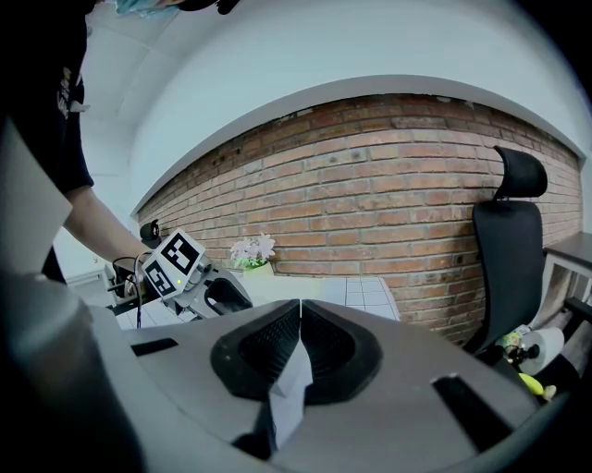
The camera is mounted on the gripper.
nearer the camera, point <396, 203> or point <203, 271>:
Point <203, 271>.
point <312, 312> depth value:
8 cm.
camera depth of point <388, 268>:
46 cm.
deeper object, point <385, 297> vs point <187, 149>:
Point <187, 149>.
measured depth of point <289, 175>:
56 cm.
